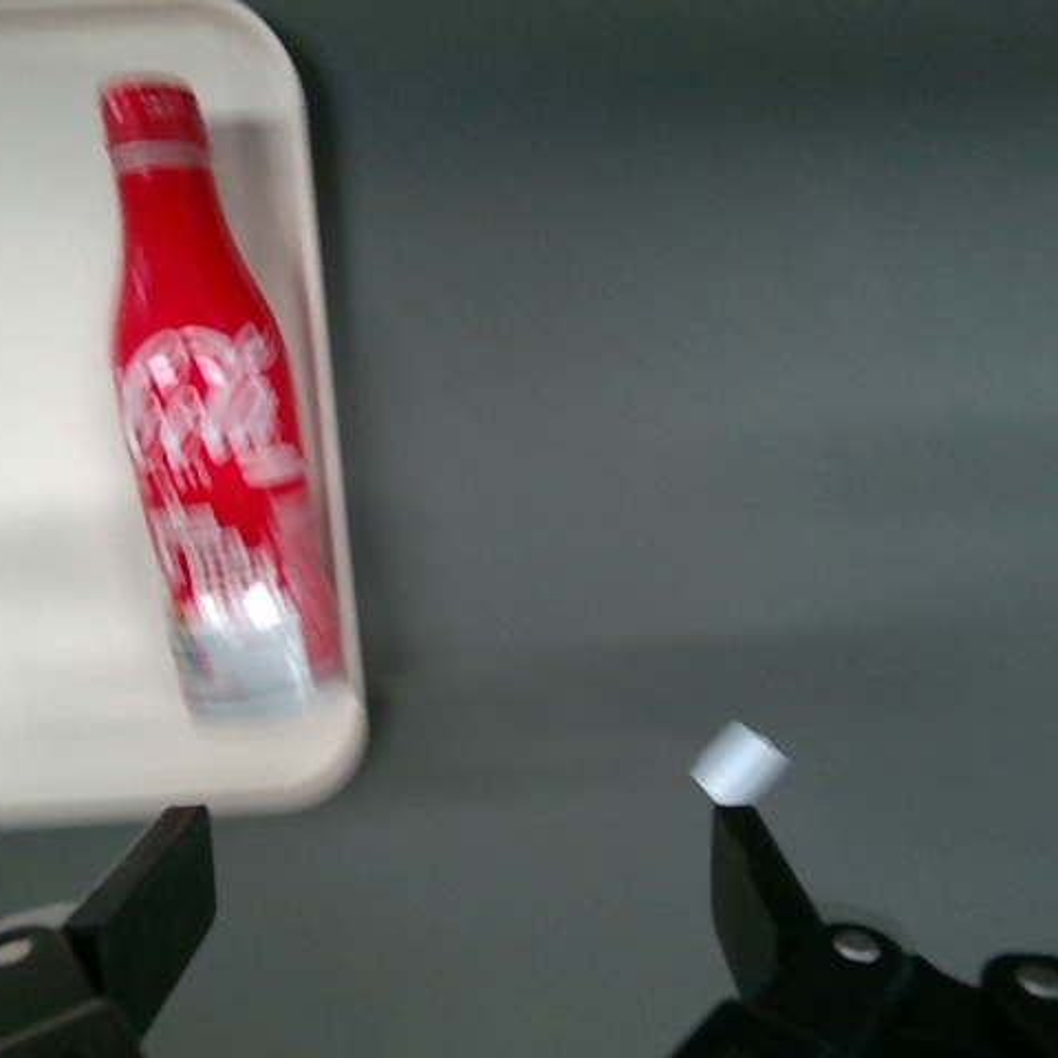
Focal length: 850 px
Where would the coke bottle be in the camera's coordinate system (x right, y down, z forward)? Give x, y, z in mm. (-87, -42, 243)
